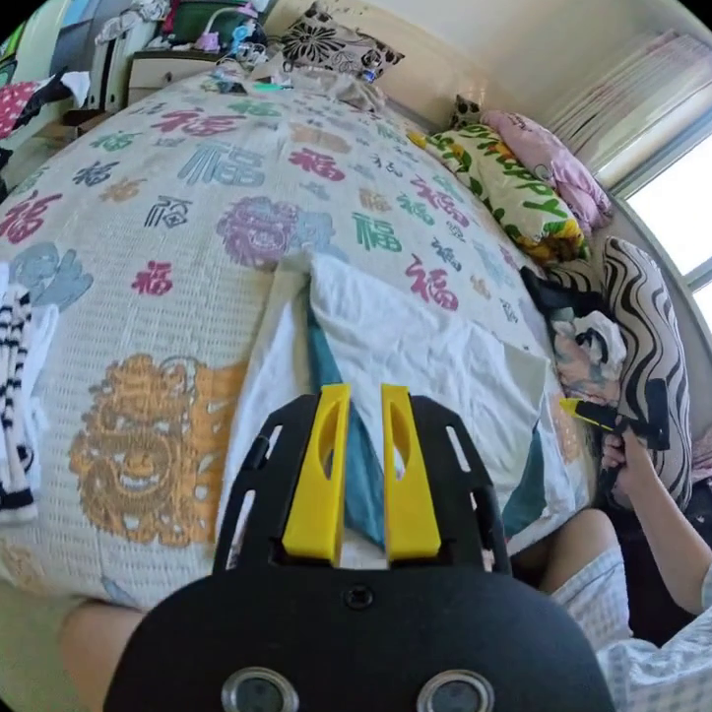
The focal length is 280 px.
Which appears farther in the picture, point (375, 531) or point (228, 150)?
point (228, 150)

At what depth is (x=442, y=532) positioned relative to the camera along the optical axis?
59mm

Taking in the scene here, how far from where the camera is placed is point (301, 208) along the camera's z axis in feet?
1.459

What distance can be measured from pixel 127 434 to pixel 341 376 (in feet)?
0.740

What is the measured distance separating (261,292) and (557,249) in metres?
1.422

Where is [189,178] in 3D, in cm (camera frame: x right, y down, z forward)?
(-27.8, -30.1, 36.3)

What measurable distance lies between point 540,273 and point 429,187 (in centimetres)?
66.6

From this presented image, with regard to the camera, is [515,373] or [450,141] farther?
[450,141]

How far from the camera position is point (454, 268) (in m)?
0.584

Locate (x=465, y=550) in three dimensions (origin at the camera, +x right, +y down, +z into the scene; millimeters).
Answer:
(27, 47, 53)

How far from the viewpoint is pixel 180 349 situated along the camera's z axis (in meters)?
0.257

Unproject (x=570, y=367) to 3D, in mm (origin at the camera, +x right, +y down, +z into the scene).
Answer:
(627, 22, 661)

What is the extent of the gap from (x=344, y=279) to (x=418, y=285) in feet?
0.595

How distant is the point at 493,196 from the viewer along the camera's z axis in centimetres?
106.9

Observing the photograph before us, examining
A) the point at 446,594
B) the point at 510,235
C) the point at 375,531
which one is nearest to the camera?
the point at 446,594

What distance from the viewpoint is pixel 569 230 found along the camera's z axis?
0.938 m

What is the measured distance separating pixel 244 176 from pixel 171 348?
0.359 m

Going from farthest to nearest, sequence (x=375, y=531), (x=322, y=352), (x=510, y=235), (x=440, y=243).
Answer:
(x=510, y=235) → (x=440, y=243) → (x=322, y=352) → (x=375, y=531)

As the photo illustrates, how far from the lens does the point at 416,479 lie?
0.243 feet

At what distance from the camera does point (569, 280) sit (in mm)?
1002

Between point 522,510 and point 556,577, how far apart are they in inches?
10.19

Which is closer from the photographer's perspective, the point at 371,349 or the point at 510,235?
the point at 371,349

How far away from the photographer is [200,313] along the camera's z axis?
0.928 feet
